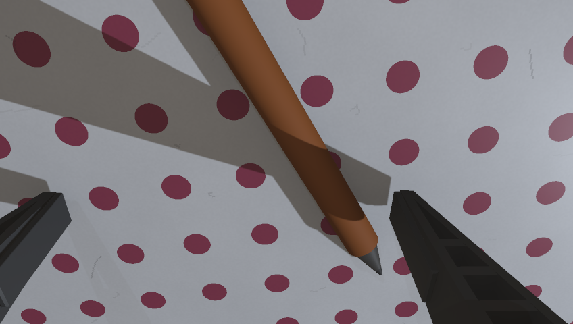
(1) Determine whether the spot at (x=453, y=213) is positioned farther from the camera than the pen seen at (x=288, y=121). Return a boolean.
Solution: True
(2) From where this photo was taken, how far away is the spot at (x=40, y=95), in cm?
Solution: 10.3
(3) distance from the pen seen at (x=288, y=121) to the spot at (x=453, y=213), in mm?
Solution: 67
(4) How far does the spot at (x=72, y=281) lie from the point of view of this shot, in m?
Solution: 0.136
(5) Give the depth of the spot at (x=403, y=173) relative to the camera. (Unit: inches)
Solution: 4.6
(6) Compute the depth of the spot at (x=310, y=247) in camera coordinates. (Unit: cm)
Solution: 13.2
